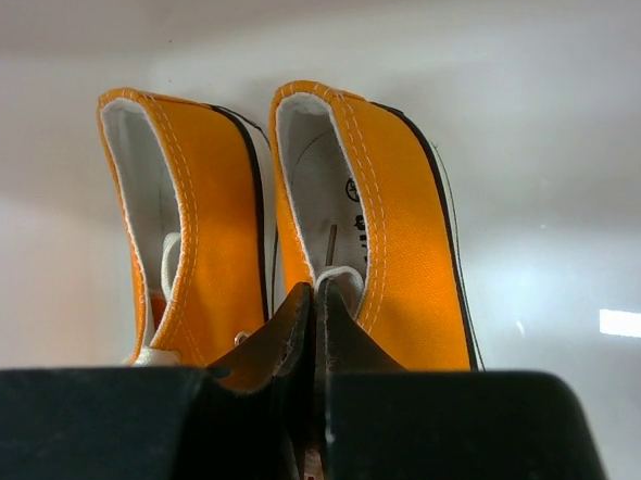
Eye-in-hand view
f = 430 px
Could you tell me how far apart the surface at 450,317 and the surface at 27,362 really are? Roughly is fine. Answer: 7 inches
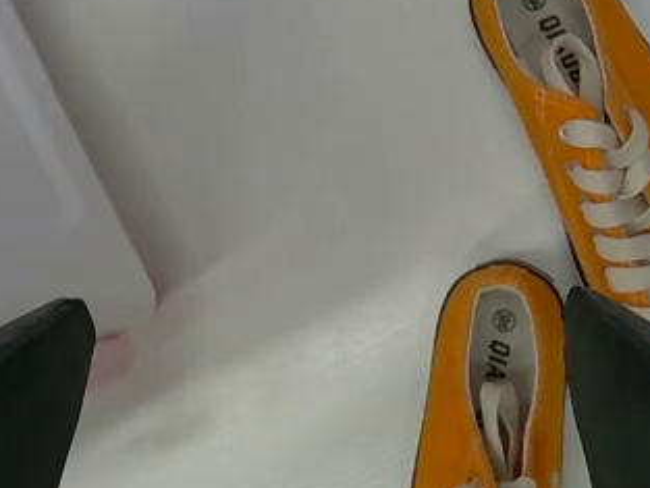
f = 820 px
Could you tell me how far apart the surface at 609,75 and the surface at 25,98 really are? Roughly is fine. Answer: 11 inches
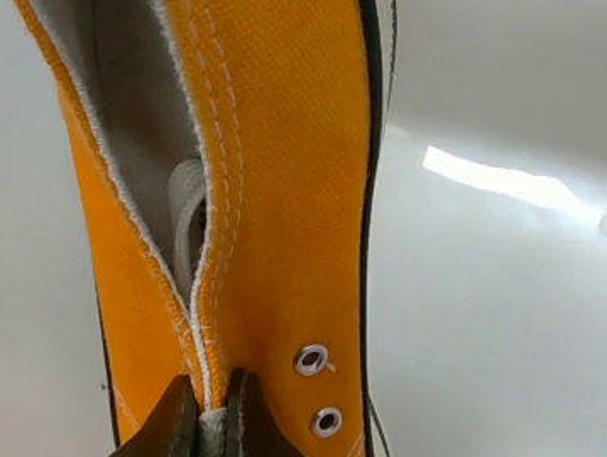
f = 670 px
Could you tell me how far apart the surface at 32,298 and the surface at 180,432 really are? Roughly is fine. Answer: 5 inches
